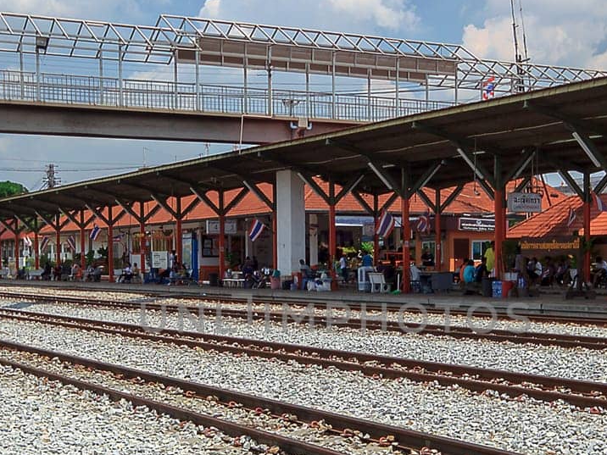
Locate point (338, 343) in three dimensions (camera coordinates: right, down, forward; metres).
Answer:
(0.62, 2.06, 16.70)

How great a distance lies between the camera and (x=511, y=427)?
28.2ft

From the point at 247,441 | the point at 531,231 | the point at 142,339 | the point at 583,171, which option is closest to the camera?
the point at 247,441

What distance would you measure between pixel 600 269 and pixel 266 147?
14029 millimetres

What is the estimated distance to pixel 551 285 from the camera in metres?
35.6

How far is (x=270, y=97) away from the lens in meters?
36.6

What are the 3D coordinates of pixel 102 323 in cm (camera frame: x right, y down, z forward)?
(-480, 230, 2274)

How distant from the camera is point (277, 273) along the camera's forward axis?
38789 millimetres

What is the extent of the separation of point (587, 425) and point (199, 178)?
108 ft

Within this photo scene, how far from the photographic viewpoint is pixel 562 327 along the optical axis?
769 inches

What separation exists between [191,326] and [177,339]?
3.23 metres

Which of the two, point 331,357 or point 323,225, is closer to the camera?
point 331,357

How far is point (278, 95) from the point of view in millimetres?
36840

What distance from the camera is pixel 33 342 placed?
60.9 feet

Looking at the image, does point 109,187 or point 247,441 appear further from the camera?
point 109,187

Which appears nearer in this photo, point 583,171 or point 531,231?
point 583,171

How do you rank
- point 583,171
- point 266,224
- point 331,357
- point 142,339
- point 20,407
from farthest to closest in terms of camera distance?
point 266,224
point 583,171
point 142,339
point 331,357
point 20,407

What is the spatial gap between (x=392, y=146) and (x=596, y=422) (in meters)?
22.3

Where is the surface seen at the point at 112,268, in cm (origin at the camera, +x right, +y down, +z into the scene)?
(-1071, 232, 5377)

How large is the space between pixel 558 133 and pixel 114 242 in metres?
44.1

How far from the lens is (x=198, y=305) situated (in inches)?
1148

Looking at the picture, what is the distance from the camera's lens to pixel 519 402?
395 inches

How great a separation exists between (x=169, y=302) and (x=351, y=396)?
21345 millimetres
